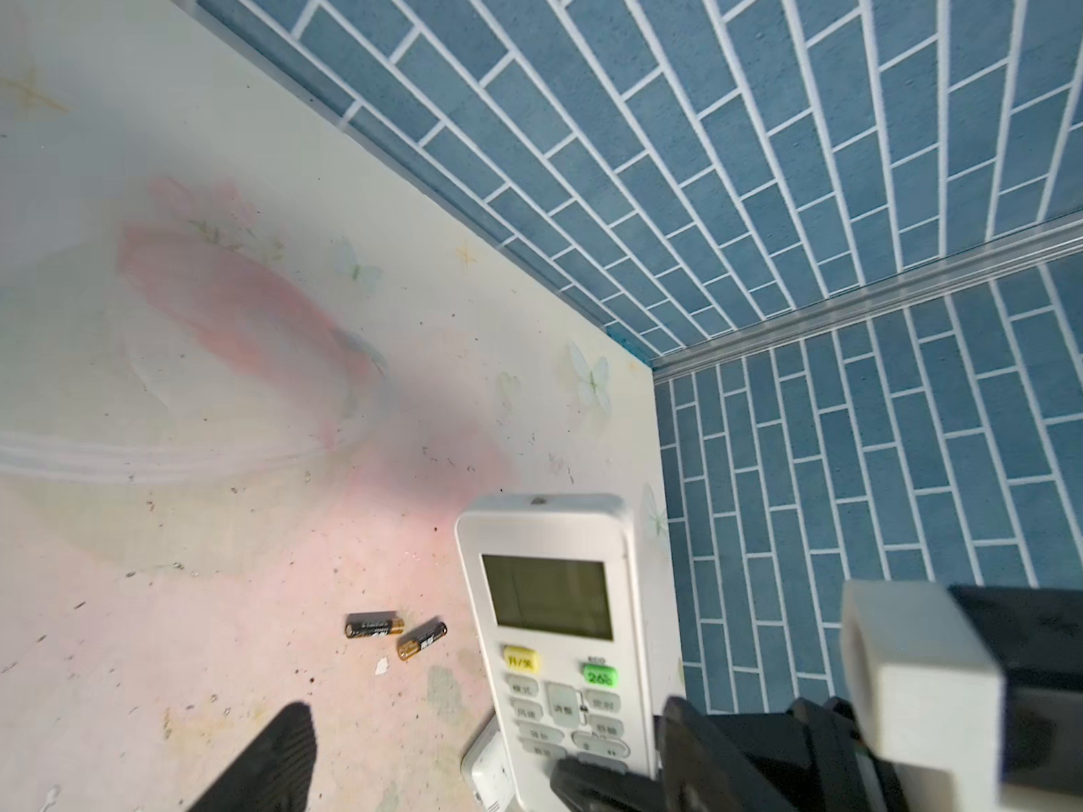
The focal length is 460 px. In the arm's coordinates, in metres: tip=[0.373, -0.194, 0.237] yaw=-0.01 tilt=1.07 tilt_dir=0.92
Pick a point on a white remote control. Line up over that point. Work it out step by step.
White remote control: at (548, 553)
Spot straight below the gripper: (151, 657)
Offset right in the picture: about 0.035 m
Offset up in the picture: about 0.034 m
Picture right, in the arm's axes = (cos(yaw), sin(yaw)) = (cos(-0.01), sin(-0.01)) = (1.000, -0.010)
Picture up, in the arm's axes = (-sin(yaw), cos(yaw)) = (0.010, 1.000)
Move = offset right * picture right + offset up * picture up = 0.035 * (1.000, -0.010) + 0.034 * (0.010, 1.000) = (0.035, 0.034) m
Target = tip + move = (0.373, -0.194) + (0.035, 0.034) = (0.408, -0.160) m
Length of the move = sqrt(0.035^2 + 0.034^2) = 0.049 m
Lined up before moving (within 0.02 m)? 0.049 >= 0.02, so no
